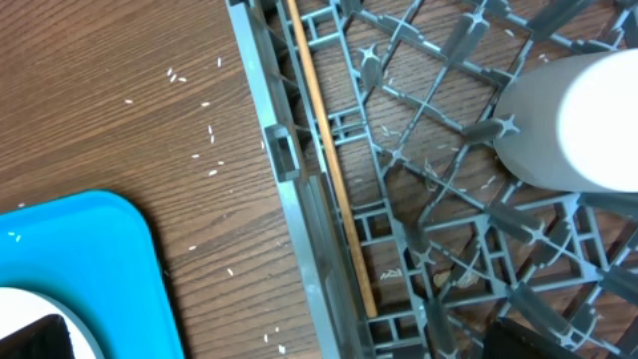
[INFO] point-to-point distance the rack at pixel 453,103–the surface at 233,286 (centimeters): 21
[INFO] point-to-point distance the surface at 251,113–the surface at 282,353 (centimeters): 18
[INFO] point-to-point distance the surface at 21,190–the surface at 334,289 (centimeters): 30
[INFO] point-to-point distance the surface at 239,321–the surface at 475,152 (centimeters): 21
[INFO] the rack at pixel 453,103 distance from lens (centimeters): 30
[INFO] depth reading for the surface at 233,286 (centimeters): 33
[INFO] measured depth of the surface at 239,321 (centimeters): 33
